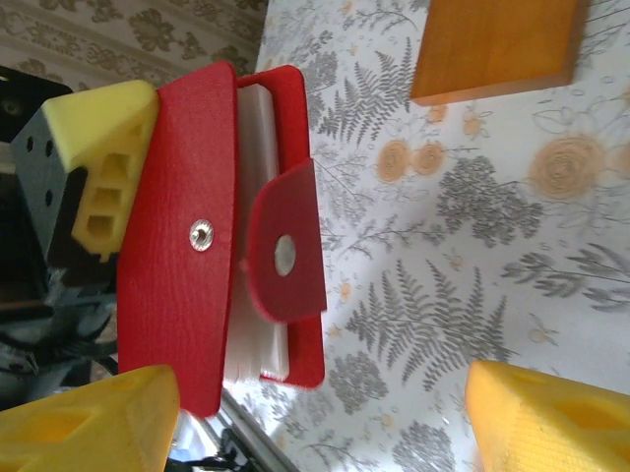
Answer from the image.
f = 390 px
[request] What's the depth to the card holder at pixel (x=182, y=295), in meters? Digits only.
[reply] 0.123
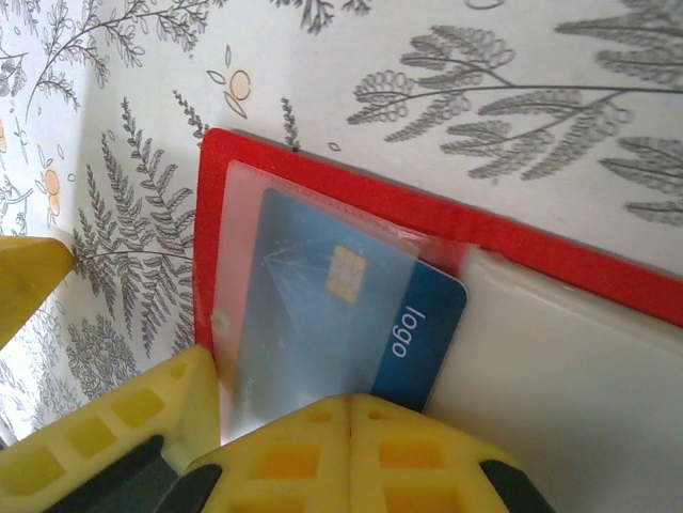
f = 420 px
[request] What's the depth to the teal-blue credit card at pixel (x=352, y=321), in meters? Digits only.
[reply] 0.094
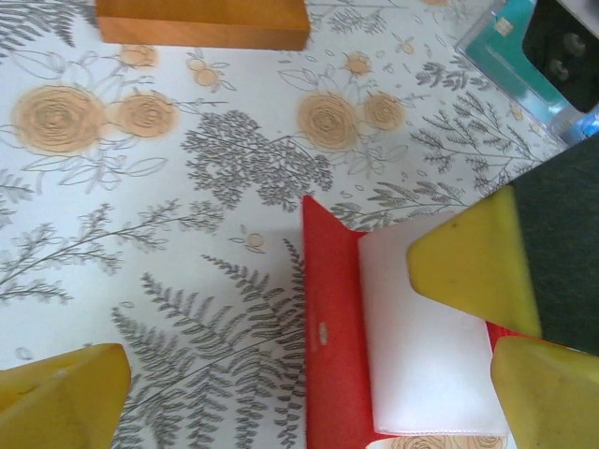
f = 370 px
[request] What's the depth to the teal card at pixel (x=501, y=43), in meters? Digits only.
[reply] 0.271
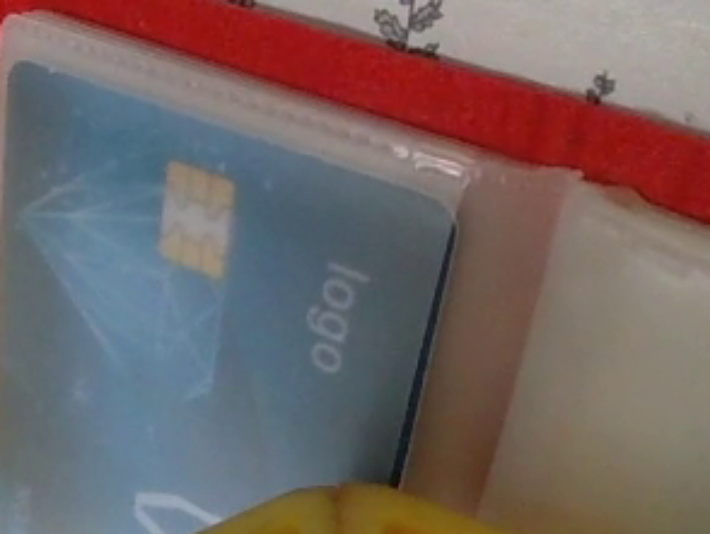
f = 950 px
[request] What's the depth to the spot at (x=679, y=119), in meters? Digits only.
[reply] 0.079
